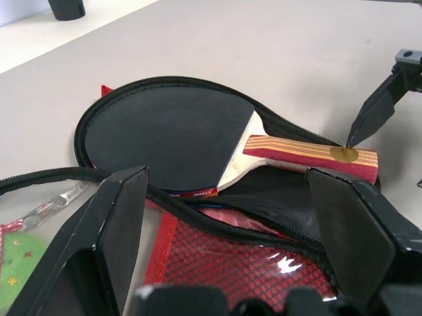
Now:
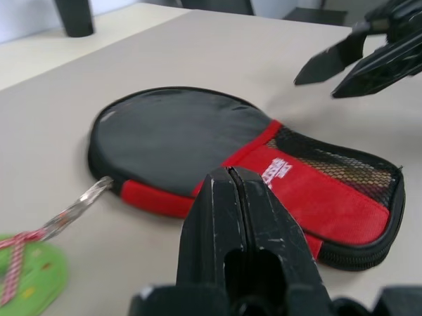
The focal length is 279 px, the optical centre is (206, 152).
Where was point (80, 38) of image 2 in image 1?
[70, 22]
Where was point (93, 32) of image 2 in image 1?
[83, 14]
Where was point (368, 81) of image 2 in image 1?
moved
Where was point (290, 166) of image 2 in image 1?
moved
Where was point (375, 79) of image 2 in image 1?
moved
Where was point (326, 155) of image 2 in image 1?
moved
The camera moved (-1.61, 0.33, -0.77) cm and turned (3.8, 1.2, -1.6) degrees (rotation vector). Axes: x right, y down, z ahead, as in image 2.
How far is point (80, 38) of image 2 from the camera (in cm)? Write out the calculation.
In image 1: (70, 22)
Lens distortion: small
Without the rotation = (70, 22) rotated by (-3.8, -1.2, 1.6) degrees = (70, 39)
Shift in x = 70 - 80 = -10 px
Pixels from centre = 70 - 206 = -136 px
Depth = (focal length * move right - pixels from centre * move ahead) / shift = (279 * (-1.61) - (-136) * (-0.77)) / (-10) = (-449.19 - 104.72) / (-10) = -553.91 / (-10) = 55.4 cm
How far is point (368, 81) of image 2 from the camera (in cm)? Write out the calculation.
In image 1: it moved, so can't triangulate
Depth by eye ~ 20.8 cm
